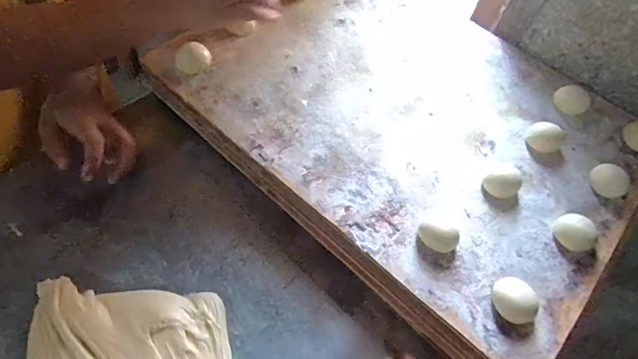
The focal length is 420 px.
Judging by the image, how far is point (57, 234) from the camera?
504 mm

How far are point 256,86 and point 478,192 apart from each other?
316 mm

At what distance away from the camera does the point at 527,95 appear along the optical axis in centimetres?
60.7

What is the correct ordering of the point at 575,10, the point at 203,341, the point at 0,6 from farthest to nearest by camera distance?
the point at 575,10
the point at 0,6
the point at 203,341

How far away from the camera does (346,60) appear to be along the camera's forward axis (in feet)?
2.005

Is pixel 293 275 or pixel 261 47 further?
pixel 261 47

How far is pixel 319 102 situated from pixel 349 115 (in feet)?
0.146

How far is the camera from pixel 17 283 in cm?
45.8

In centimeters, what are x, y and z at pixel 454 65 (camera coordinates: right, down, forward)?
(20.1, -16.8, 62.8)

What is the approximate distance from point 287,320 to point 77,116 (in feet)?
1.126

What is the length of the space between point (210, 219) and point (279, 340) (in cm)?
17.4

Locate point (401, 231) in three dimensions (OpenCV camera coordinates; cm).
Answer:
(9.3, 5.8, 47.5)

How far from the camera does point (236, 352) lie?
0.447m

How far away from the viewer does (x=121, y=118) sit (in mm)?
605

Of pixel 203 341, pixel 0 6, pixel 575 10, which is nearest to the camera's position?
pixel 203 341

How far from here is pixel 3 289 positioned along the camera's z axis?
45.1 cm

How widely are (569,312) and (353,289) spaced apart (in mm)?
227

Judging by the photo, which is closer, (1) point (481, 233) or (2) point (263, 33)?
(1) point (481, 233)

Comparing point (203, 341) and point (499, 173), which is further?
point (499, 173)

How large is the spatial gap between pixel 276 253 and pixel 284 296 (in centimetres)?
5.5

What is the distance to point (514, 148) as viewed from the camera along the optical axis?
1.797ft

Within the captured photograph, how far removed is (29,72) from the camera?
1.701 ft

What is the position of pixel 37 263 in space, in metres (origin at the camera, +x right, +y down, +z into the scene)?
(-0.319, 0.094, 0.476)
